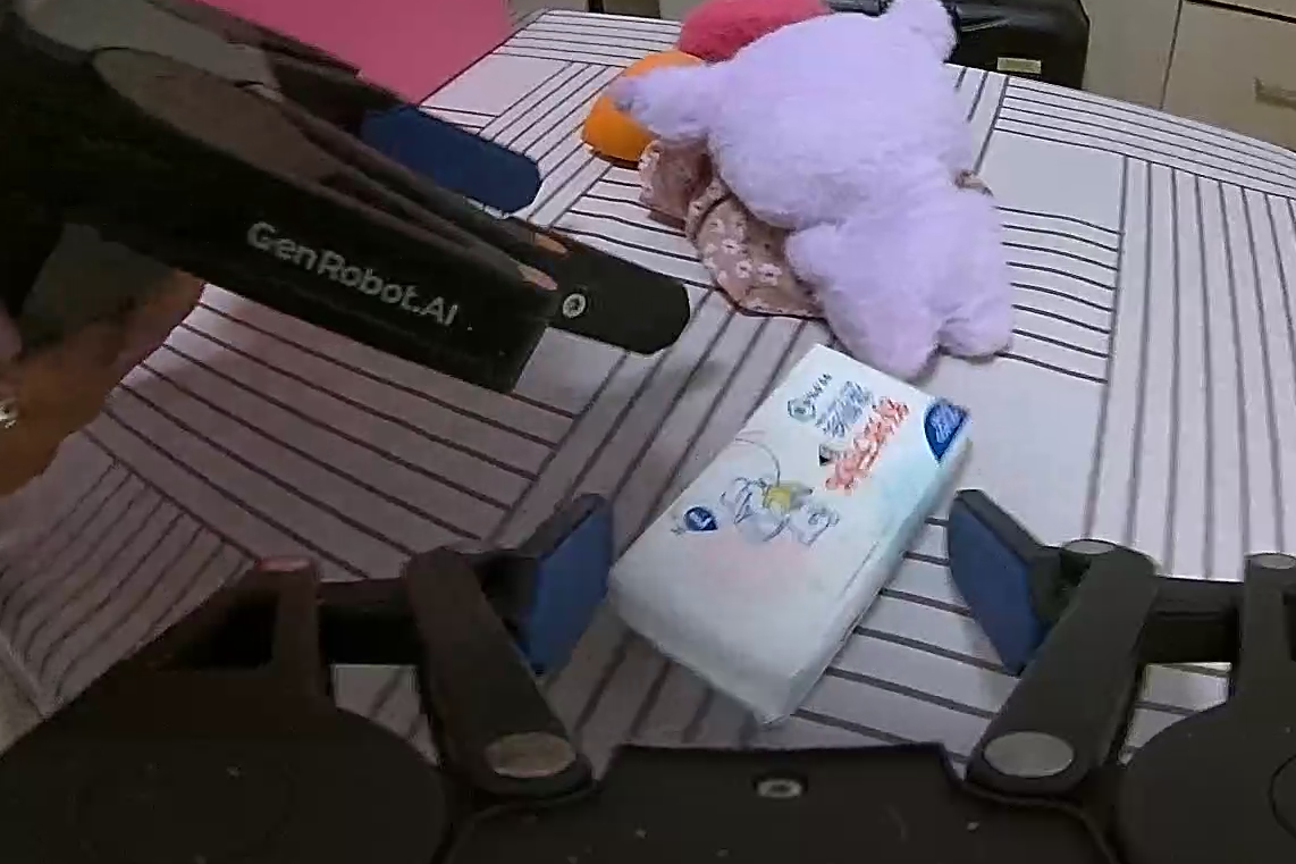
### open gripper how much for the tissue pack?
~4.3 centimeters

